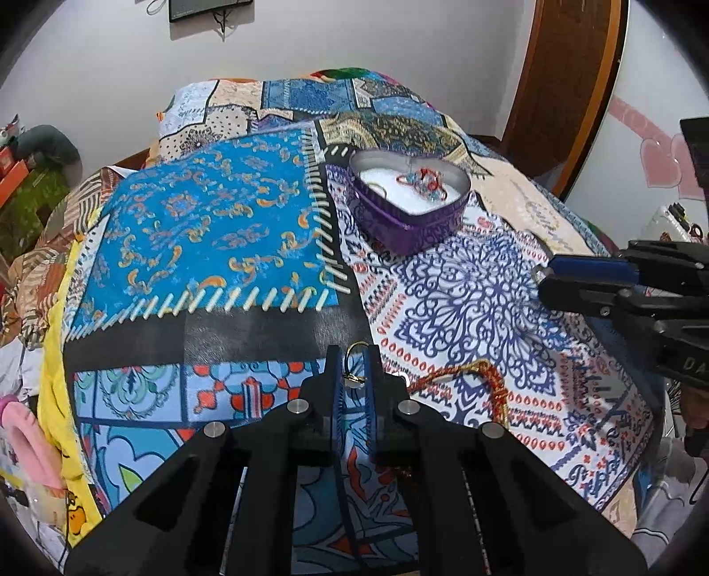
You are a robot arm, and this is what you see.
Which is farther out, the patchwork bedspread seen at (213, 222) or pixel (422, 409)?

The patchwork bedspread seen at (213, 222) is further away.

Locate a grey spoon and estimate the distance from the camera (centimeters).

This image doesn't seem to have a grey spoon in it.

